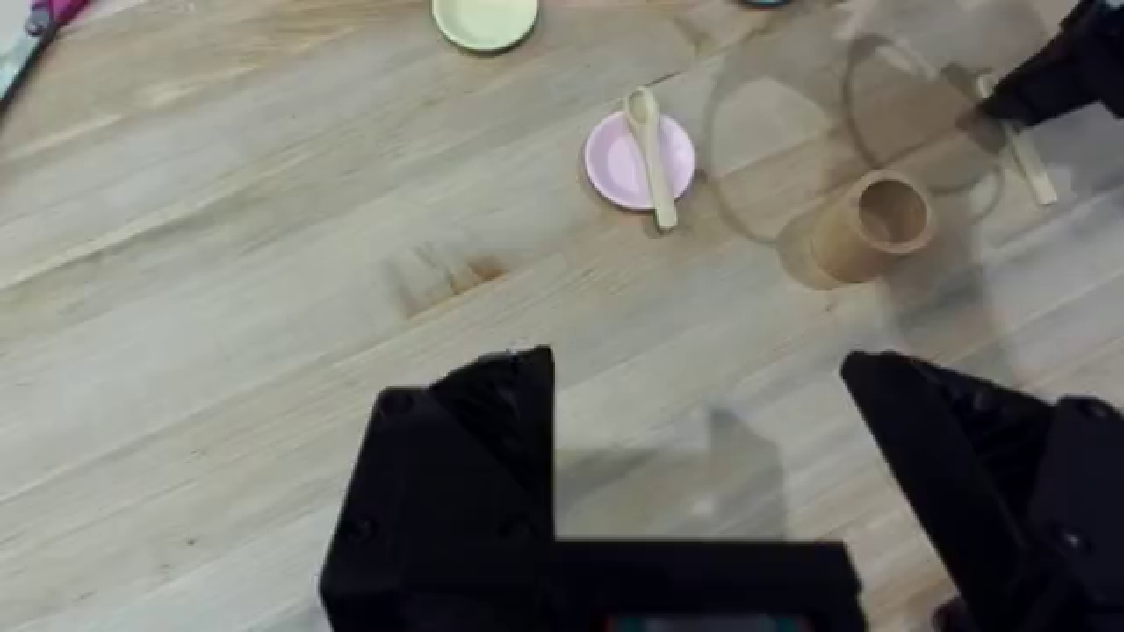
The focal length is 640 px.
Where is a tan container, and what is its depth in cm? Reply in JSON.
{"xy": [875, 227], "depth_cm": 44.3}
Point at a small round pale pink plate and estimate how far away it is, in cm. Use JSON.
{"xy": [615, 160], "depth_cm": 46.7}
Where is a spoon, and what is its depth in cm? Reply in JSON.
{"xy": [641, 106], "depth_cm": 46.4}
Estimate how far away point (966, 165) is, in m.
0.478
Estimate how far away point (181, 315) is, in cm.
43.4
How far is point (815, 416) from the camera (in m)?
0.429
